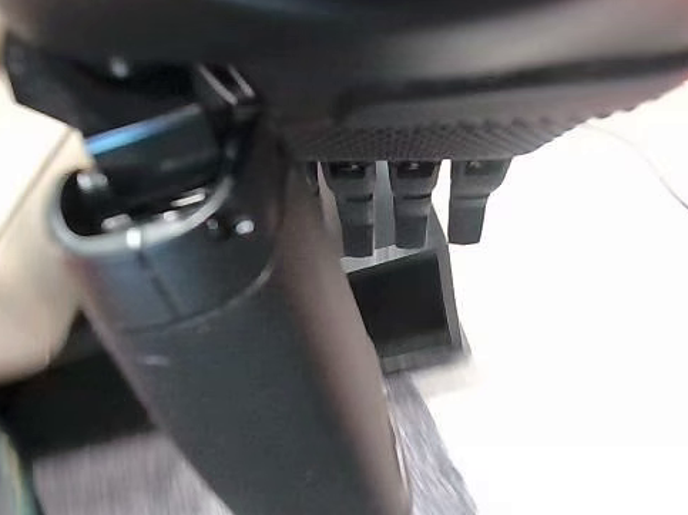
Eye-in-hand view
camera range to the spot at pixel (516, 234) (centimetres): 65.2
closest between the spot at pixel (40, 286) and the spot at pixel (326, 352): spot at pixel (326, 352)
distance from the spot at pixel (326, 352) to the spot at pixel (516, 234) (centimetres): 65.0
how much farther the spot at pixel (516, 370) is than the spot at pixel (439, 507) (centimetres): 8.4
